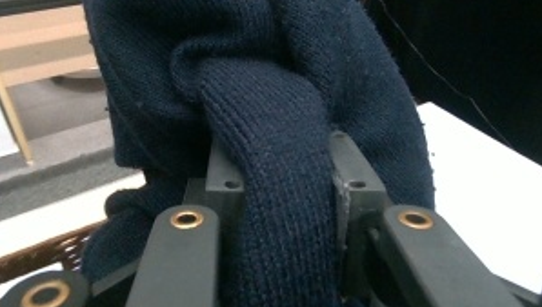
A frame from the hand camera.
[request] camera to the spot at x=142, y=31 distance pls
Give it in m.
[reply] 0.097 m
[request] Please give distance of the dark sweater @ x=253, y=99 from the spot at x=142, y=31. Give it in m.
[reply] 0.035 m
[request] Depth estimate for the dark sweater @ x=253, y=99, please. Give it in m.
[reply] 0.092 m
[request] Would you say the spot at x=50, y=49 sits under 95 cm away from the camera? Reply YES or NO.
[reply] NO
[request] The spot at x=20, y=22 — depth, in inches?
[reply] 47.4 in
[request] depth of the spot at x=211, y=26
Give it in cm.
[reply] 9.6 cm
